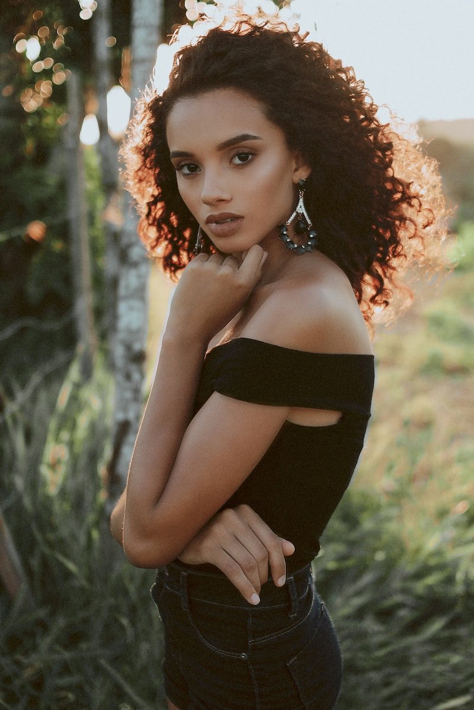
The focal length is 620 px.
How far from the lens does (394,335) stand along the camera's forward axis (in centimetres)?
883

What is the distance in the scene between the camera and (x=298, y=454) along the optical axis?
48.9 inches

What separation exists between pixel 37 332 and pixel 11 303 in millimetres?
378

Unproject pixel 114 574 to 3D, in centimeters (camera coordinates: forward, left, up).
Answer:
(281, 55, -100)

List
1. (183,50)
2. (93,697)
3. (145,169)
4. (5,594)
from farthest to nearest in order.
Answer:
1. (5,594)
2. (93,697)
3. (145,169)
4. (183,50)

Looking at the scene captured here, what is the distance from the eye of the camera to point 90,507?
3.27 metres

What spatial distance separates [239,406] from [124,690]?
1796 millimetres

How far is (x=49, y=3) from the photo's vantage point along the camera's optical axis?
336cm

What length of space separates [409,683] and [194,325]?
218cm

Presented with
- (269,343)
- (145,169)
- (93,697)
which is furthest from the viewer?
(93,697)

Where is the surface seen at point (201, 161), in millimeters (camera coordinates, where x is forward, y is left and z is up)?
(1382, 78, 431)

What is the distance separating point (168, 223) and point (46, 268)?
399 centimetres

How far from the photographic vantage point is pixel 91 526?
3.17 meters

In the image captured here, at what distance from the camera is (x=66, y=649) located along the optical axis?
2682mm

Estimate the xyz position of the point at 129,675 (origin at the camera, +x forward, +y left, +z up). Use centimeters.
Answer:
(249, 43, -128)

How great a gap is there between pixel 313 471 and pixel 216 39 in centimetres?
101

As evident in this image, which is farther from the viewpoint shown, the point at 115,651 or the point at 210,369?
the point at 115,651

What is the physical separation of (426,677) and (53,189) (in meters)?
4.85

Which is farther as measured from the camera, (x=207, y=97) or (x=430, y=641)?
(x=430, y=641)

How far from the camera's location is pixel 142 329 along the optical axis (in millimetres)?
3057

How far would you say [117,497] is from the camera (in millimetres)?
3090

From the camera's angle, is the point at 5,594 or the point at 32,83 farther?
the point at 32,83

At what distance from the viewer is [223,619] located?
1.34m
